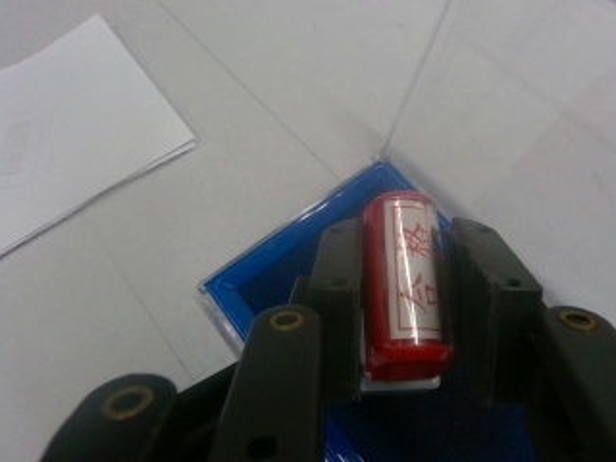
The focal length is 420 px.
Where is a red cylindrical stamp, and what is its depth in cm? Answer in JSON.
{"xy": [407, 347], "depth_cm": 8.5}
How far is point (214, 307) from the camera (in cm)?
14.3
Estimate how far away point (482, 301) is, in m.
0.076
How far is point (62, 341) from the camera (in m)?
0.151
